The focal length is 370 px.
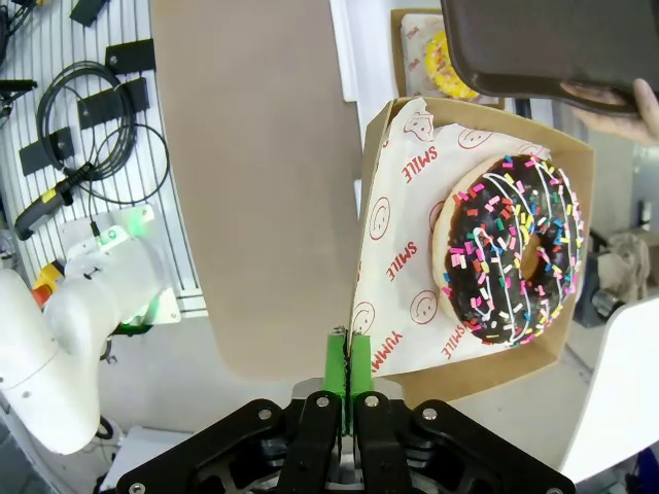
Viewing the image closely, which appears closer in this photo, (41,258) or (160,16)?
(160,16)

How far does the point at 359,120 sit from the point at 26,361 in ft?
1.598

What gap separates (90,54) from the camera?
1.723 ft

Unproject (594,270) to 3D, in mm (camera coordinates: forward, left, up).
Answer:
(1085, -930, -54)

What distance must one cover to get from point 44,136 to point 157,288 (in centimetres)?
39.1

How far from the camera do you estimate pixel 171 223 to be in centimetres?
64.3

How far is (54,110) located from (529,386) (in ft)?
6.808

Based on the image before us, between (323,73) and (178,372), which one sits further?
(178,372)

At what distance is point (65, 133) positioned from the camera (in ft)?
1.844

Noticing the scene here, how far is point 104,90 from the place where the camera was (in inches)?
21.36

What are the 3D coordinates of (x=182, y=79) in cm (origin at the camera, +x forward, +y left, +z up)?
(43.1, 19.6, 23.2)

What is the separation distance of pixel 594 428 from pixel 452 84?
0.870 meters

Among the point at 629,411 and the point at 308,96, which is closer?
the point at 308,96

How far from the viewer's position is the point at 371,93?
43.8cm

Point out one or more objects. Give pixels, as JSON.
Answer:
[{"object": "cardboard box", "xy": [489, 373]}, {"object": "sprinkled donut", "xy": [510, 246]}]

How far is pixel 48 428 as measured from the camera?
0.318m

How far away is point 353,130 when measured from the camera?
0.460m

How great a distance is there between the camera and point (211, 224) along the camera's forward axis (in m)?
0.496
